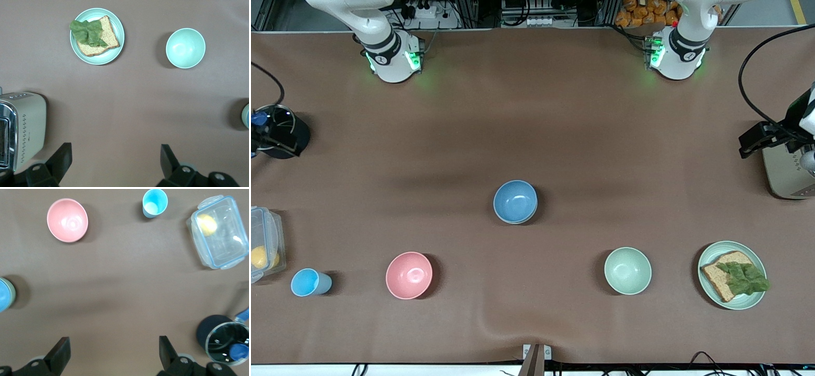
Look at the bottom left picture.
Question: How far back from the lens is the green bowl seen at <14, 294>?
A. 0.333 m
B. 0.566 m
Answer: B

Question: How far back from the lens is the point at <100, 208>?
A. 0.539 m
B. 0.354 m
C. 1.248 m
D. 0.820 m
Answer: A

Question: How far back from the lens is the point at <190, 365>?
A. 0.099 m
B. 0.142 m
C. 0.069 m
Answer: A

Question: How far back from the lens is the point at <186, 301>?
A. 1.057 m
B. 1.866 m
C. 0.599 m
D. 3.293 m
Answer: C

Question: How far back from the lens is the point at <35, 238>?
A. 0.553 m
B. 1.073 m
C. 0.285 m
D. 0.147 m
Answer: A

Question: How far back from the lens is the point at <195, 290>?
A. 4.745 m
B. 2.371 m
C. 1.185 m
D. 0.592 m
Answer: D

